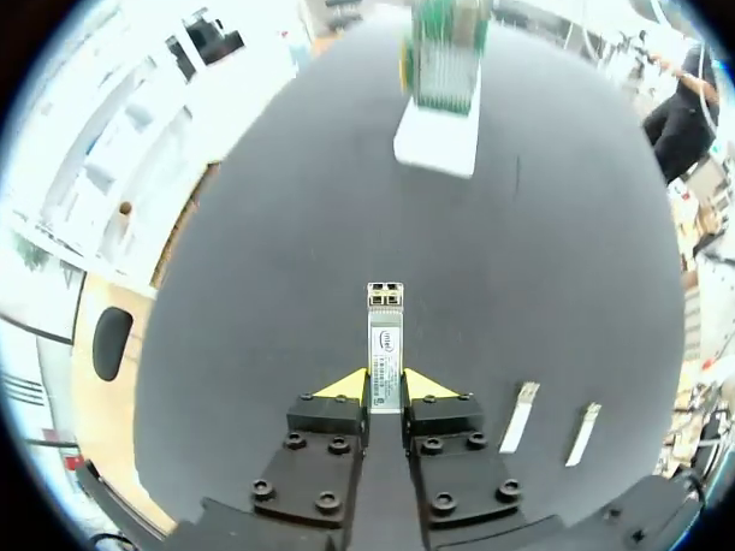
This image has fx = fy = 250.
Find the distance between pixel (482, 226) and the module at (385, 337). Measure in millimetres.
147 mm
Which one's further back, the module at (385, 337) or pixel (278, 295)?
Pixel (278, 295)
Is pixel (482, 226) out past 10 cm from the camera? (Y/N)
Y
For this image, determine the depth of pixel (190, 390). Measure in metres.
0.185 m
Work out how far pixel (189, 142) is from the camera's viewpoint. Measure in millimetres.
796 mm
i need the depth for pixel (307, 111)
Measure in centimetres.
27.3 cm
